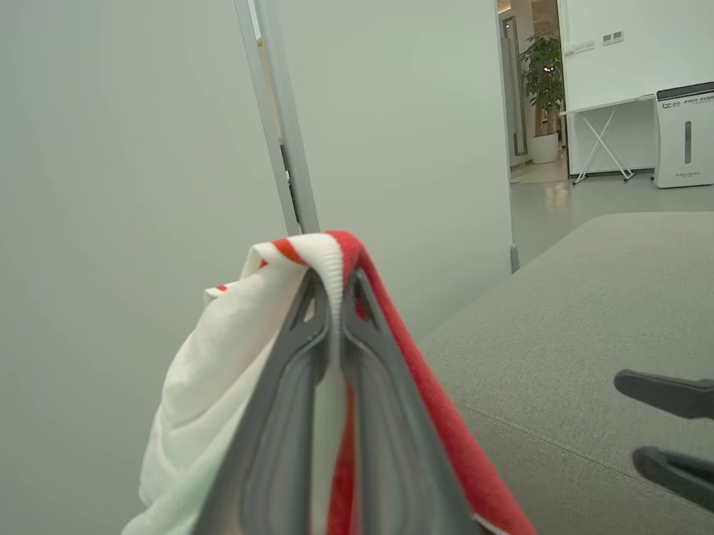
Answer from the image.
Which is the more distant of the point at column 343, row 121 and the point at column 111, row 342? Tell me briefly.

Farther: the point at column 343, row 121

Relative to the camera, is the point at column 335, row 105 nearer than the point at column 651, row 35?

yes

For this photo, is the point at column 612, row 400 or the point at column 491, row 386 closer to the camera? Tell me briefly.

The point at column 612, row 400, I think.

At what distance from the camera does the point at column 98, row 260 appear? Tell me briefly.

Around 0.499 metres.

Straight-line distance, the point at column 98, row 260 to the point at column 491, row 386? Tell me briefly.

Close to 0.593 metres.

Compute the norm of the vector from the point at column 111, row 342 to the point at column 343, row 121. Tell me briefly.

Around 0.630 metres.

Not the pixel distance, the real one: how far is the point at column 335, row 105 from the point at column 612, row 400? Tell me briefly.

0.704 metres

